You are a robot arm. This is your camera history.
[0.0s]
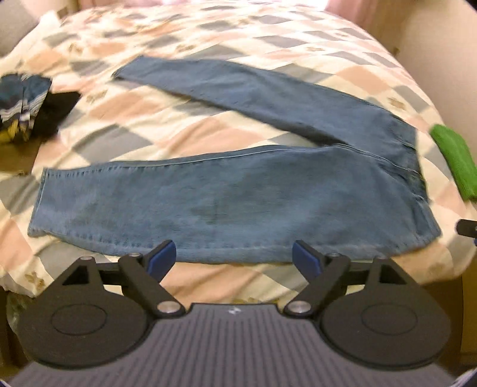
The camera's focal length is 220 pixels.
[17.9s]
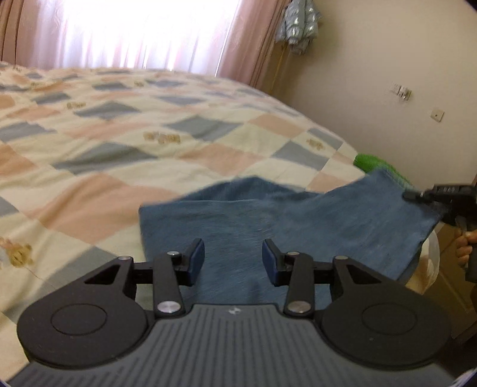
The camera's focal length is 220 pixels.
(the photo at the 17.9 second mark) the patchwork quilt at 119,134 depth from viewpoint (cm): 40
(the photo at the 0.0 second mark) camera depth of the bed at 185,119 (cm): 48
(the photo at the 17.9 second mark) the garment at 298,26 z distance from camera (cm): 142
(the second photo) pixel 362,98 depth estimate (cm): 146
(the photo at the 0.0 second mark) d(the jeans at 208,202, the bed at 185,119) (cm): 22
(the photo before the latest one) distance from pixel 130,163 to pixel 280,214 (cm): 29
